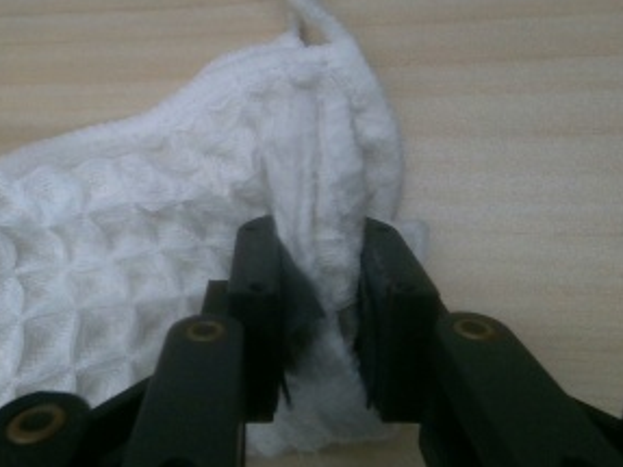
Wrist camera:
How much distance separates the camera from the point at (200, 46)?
That's 13.2 cm.
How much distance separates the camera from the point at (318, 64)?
That's 9.7 cm.
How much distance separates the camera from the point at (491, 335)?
That's 7.1 cm.
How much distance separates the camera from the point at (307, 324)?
That's 8.8 cm.
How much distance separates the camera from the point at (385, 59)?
That's 12.7 cm.
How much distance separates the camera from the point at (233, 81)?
That's 10.3 cm.
